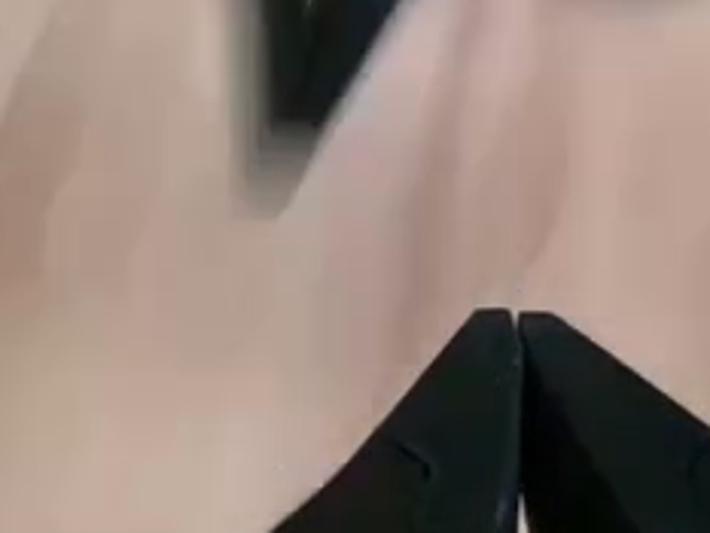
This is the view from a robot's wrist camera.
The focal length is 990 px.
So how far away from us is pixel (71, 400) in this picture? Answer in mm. The depth is 280 mm.
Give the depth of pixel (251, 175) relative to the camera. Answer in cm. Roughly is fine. 33 cm.
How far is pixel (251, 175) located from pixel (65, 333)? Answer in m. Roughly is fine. About 0.08 m.
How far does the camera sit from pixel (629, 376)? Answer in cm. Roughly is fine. About 9 cm.
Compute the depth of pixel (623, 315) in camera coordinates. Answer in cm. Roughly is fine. Roughly 35 cm.
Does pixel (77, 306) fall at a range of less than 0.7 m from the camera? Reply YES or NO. YES.
